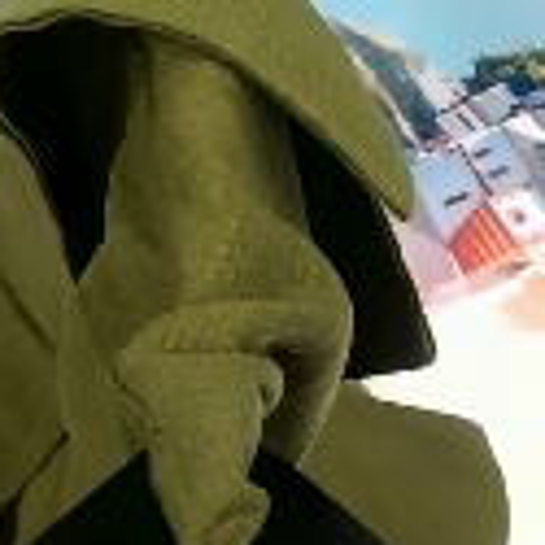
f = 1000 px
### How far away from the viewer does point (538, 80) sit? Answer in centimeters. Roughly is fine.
64 cm

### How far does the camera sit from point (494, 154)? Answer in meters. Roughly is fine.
0.61 m

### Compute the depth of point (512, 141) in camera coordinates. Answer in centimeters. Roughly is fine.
61 cm

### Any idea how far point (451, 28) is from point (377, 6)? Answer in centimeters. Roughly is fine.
5 cm

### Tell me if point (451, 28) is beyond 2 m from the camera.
No

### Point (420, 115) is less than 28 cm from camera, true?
No

